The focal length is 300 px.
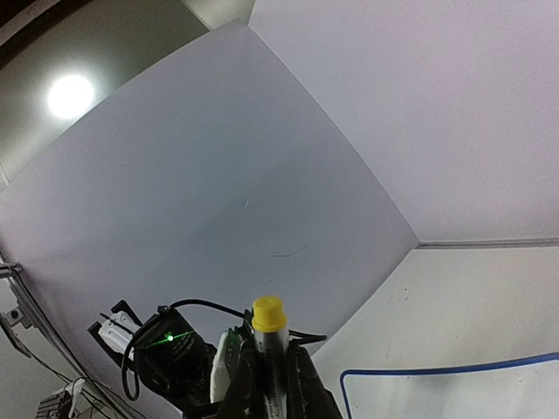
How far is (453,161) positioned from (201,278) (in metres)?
0.694

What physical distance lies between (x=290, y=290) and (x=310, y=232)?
0.566 feet

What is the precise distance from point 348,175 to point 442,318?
0.504 m

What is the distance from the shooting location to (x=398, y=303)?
28.33 inches

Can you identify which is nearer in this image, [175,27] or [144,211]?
[144,211]

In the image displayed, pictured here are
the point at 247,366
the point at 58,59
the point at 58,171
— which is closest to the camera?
the point at 247,366

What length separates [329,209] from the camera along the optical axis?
0.872m

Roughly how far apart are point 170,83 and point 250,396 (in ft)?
2.930

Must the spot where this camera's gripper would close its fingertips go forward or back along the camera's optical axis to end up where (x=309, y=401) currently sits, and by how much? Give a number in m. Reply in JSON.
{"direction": "back", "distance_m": 0.028}

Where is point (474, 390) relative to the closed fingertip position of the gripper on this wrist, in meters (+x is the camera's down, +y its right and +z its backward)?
(0.121, 0.190, -0.112)

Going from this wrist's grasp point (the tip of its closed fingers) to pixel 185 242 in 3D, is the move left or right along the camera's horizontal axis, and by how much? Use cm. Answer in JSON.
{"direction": "left", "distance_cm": 23.2}

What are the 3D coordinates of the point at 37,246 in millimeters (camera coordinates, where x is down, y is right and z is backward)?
(102, -660, -659)

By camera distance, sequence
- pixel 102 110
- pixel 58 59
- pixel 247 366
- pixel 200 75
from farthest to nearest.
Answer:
pixel 58 59 > pixel 200 75 > pixel 102 110 > pixel 247 366

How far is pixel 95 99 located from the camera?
1.129 metres

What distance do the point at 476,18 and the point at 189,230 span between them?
2.599ft

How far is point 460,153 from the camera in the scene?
0.576m

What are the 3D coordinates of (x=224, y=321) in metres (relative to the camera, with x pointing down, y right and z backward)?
(0.301, -0.130, -0.768)

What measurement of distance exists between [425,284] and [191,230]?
63.2 cm

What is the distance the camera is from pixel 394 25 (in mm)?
494

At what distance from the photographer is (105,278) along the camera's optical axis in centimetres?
70.2

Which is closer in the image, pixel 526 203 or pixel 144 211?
pixel 526 203

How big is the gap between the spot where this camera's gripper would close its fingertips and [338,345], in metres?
0.748

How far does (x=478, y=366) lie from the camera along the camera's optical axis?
0.685ft

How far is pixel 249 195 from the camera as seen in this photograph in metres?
0.820

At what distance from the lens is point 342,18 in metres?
0.581

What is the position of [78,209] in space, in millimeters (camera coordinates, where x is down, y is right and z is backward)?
(-3, -530, -702)

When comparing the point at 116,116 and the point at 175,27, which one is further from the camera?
the point at 175,27
